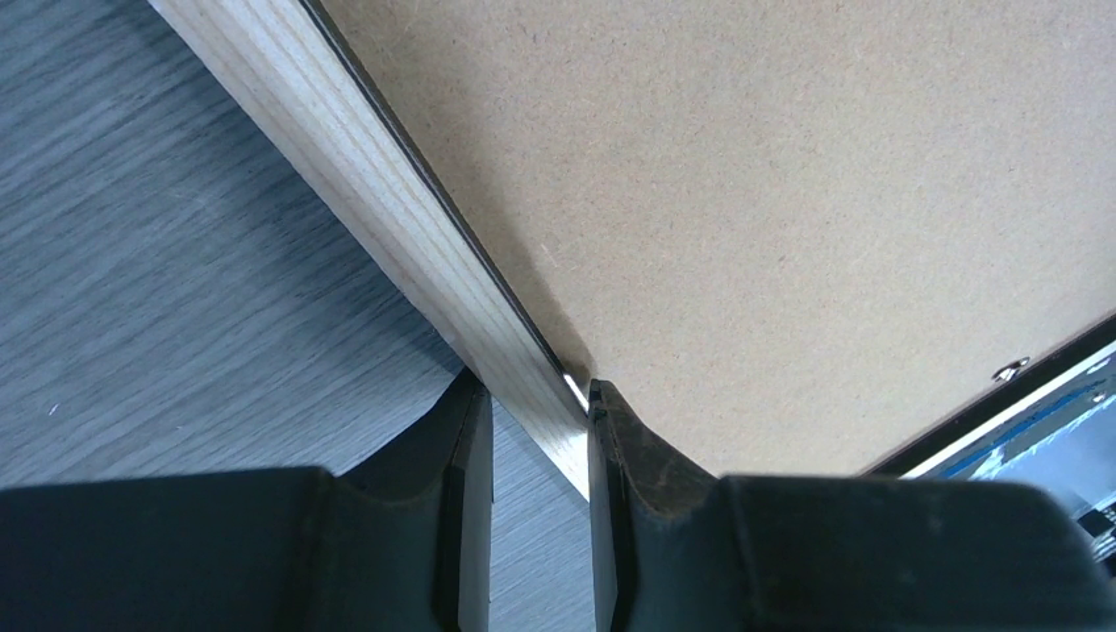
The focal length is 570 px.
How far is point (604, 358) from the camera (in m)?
0.161
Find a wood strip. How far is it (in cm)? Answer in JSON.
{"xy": [257, 40], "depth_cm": 7.9}
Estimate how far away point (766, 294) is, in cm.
16.8
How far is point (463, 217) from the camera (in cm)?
11.8
